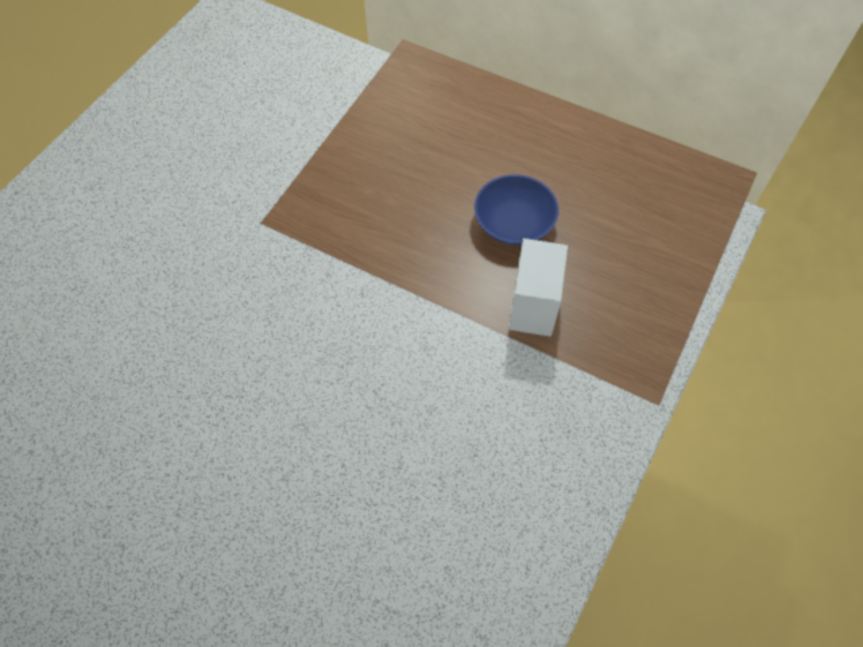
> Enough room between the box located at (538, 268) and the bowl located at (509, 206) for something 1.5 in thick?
No
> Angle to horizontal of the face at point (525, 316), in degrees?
90
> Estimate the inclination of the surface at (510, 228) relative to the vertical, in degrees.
90
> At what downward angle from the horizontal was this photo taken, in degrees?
61
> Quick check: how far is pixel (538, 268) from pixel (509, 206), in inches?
5.7
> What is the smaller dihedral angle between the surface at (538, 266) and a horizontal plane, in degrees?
0
